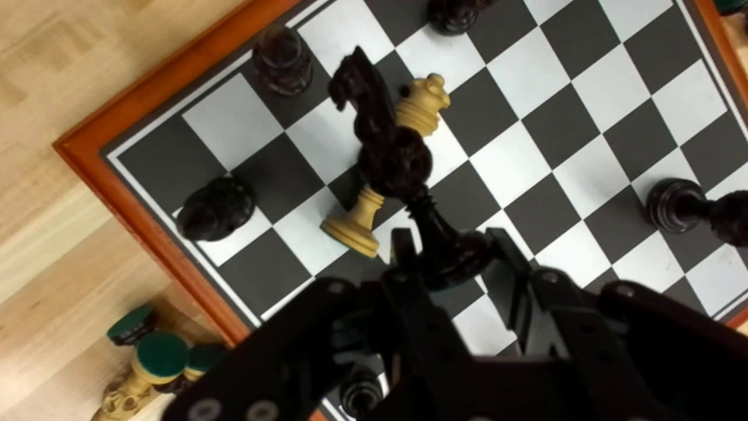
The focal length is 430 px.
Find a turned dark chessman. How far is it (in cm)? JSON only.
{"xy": [395, 154], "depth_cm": 14.2}
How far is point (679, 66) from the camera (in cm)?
27.1
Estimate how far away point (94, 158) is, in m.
0.232
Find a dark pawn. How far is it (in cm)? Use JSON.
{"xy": [219, 206], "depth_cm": 19.9}
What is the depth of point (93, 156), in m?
0.232
